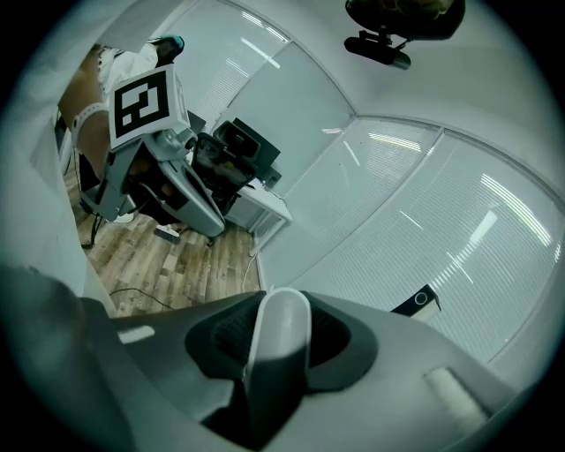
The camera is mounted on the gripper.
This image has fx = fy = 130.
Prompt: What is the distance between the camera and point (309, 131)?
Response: approximately 58.3 in

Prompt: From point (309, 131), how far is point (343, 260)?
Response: approximately 62.6 in

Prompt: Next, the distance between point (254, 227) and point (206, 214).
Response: approximately 78.5 in

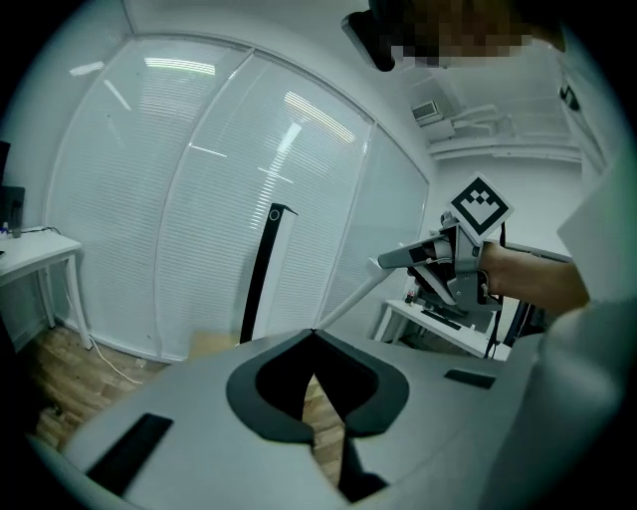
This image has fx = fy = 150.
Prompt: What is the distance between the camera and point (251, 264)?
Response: approximately 34.2 in

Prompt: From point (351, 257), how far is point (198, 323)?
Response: approximately 48.0 in

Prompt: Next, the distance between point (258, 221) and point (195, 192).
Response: approximately 15.4 in

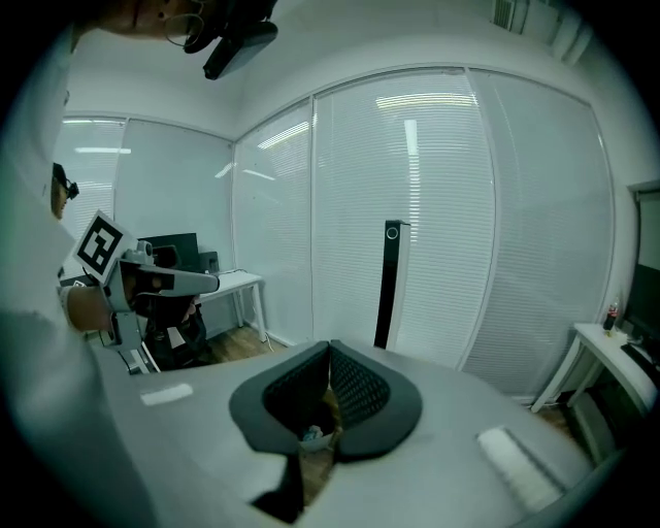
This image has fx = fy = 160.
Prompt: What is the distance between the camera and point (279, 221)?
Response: approximately 50.4 in

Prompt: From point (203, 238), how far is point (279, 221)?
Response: approximately 38.5 in

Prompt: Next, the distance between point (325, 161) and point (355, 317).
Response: approximately 45.0 in

